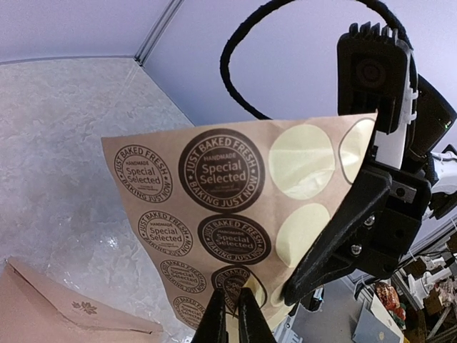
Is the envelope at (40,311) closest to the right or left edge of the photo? left
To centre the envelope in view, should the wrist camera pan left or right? left
